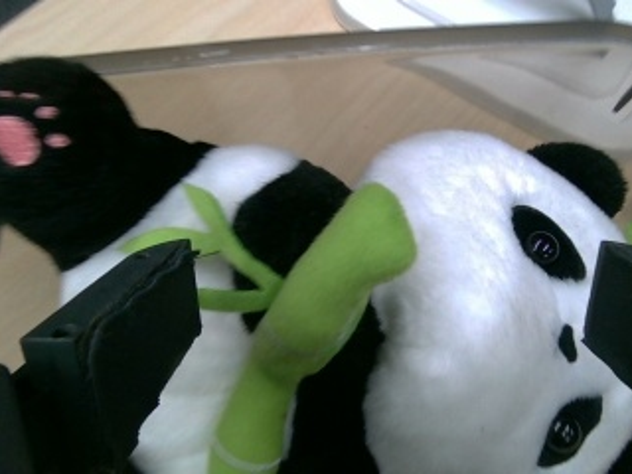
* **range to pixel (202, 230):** 11.8 cm
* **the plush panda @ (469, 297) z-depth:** 10.3 cm
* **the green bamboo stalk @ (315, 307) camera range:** 9.0 cm
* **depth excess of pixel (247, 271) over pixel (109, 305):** 3.7 cm
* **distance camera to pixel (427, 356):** 10.6 cm
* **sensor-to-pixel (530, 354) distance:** 10.0 cm
